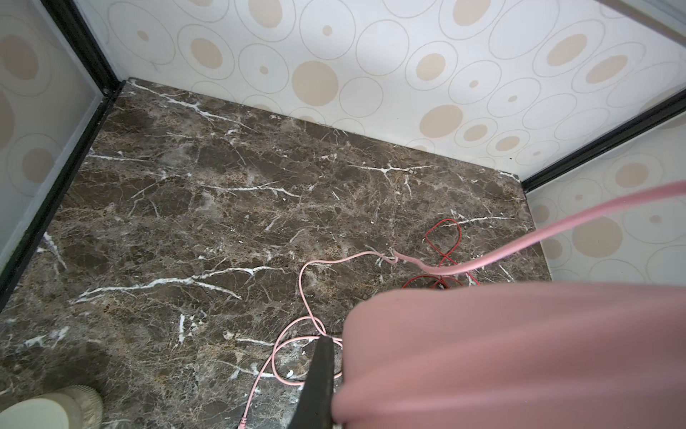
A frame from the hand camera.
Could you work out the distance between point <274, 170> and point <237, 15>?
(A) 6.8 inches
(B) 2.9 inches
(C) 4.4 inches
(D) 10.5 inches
D
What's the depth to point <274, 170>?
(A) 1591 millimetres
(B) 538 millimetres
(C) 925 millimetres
B
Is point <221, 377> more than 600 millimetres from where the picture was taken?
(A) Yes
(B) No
B
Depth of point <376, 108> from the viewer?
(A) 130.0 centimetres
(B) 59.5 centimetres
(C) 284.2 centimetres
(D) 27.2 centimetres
B
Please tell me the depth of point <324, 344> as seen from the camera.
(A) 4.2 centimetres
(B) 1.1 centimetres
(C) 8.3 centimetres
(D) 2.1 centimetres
C
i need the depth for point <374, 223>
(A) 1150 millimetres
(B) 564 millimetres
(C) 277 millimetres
B
